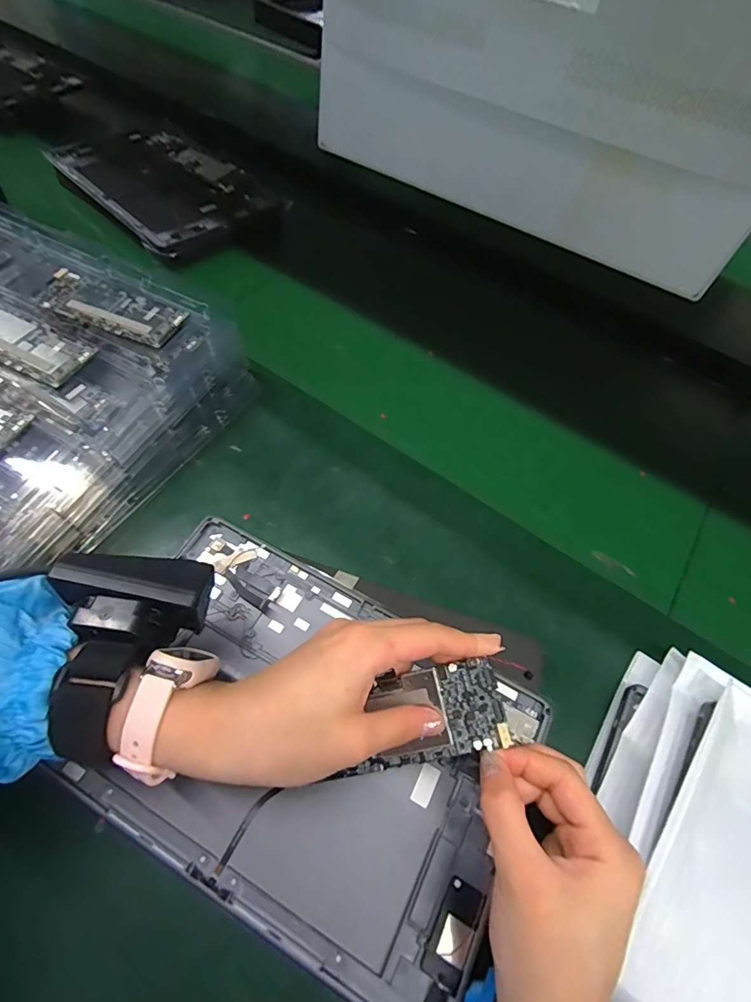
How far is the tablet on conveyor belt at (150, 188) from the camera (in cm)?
59.3
